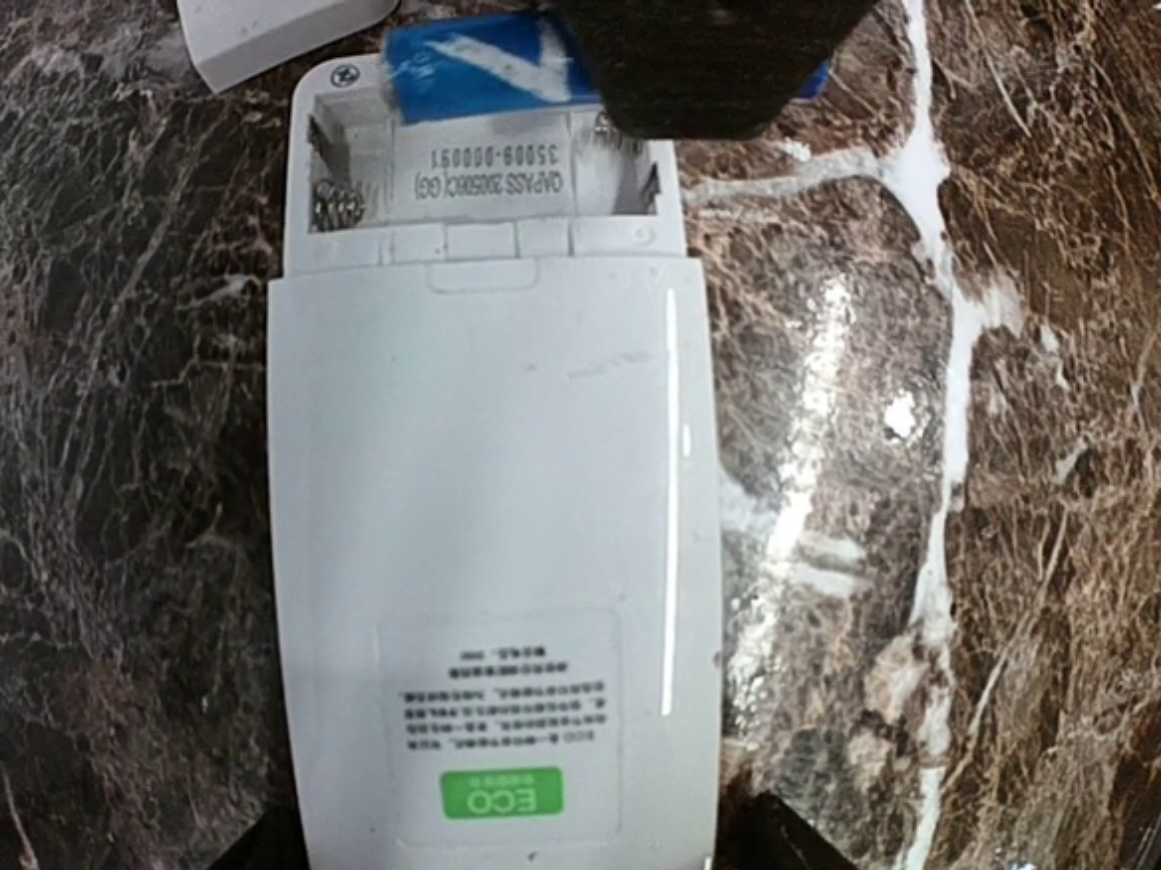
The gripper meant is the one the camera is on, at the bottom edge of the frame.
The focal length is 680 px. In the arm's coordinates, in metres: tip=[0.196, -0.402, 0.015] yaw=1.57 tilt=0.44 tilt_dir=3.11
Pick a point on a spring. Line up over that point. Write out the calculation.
Spring: pixel (338, 207)
Going straight down, the gripper lands at: (526, 840)
Error right in the image ≈ -0.024 m
Error up in the image ≈ 0.091 m
Image right, in the arm's axes = (cos(yaw), sin(yaw)) = (cos(1.57), sin(1.57)) = (0.001, 1.000)
Image up, in the arm's axes = (-sin(yaw), cos(yaw)) = (-1.000, 0.001)
Move = error right × image right + error up × image up = -0.024 × (0.001, 1.000) + 0.091 × (-1.000, 0.001) = (-0.091, -0.024) m
New position = tip + move = (0.196, -0.402) + (-0.091, -0.024) = (0.105, -0.426) m
Length of the move = √((-0.091)² + (-0.024)²) = 0.094 m
Lined up already (within 0.02 m)? 0.094 ≥ 0.02, so no
